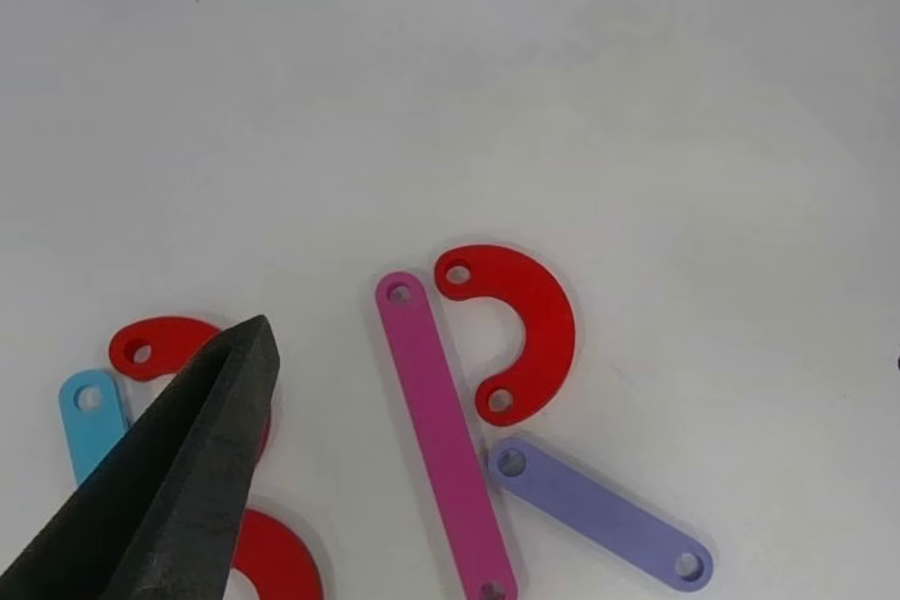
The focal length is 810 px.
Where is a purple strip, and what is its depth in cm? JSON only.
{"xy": [604, 517], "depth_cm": 28.5}
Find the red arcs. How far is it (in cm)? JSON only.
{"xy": [549, 326], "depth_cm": 29.9}
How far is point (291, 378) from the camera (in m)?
0.299
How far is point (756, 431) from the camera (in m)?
0.297
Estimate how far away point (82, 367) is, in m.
0.300
